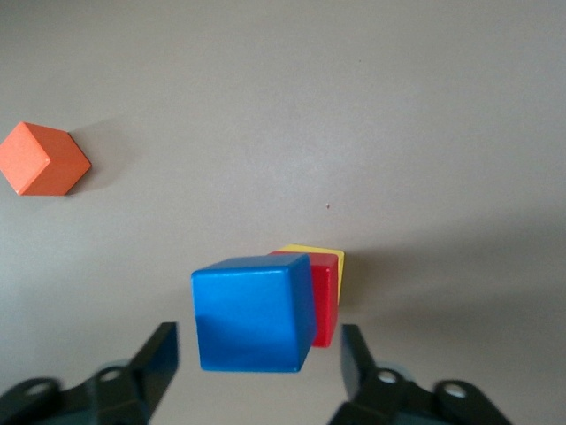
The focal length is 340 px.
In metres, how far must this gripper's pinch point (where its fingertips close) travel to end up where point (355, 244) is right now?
0.154

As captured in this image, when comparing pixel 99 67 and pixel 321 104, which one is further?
pixel 99 67

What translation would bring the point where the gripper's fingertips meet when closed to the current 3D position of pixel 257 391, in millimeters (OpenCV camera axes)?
(-15, 109, 159)

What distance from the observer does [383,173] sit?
0.946 feet

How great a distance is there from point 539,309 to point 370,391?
233 mm

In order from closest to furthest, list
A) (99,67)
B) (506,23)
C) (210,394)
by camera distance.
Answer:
1. (506,23)
2. (210,394)
3. (99,67)

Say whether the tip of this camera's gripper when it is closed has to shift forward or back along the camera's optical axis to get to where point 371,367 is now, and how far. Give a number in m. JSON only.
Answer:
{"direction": "back", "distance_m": 0.047}

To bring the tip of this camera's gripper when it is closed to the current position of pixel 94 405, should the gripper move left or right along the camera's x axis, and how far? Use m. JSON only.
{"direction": "left", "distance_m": 0.045}

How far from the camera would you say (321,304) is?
0.186 m

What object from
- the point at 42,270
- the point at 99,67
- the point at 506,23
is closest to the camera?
the point at 506,23

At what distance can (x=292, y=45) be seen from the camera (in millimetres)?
306

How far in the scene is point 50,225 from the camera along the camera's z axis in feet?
1.254

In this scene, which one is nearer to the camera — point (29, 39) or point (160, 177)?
point (160, 177)

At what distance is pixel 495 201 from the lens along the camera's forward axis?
0.267 meters

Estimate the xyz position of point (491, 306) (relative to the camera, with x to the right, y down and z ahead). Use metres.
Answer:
(0.164, 0.074, 0.270)

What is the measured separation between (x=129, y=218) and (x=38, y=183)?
0.288ft

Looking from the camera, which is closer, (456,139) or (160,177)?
(456,139)

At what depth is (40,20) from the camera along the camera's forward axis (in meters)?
0.377

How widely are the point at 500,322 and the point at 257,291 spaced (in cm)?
22.5

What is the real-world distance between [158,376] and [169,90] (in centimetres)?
28.7

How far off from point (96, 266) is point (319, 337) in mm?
287

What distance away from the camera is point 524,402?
265mm

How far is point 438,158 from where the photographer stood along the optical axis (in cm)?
27.7

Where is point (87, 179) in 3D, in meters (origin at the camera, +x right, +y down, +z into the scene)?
(-0.214, -0.037, 0.367)

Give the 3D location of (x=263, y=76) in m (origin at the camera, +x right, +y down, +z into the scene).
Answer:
(-0.020, -0.126, 0.313)

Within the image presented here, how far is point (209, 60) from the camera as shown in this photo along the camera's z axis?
1.072 feet

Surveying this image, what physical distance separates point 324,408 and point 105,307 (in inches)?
9.75
